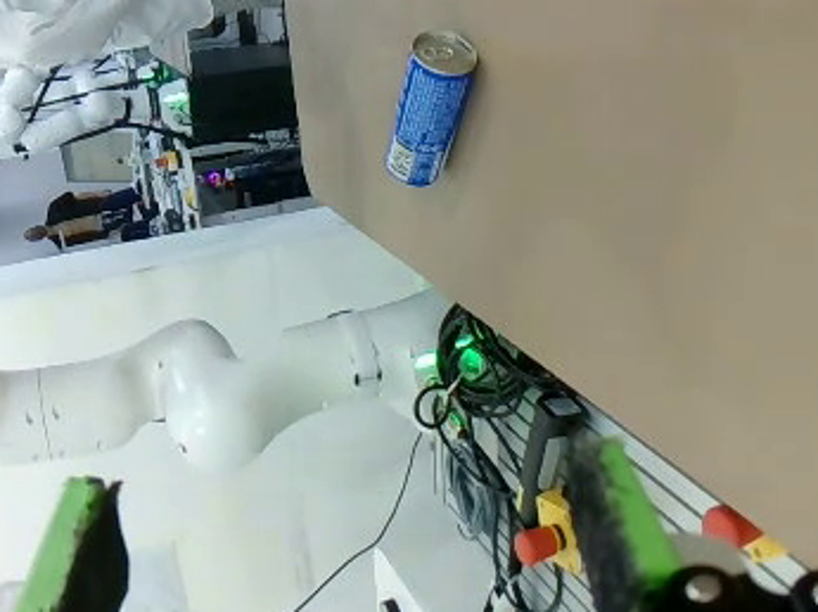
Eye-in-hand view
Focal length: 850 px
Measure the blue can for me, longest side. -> I'd put the blue can at 13.0 cm.
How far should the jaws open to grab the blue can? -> Best guess: 5.1 cm.
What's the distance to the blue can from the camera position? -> The camera is 65.9 cm from the blue can.
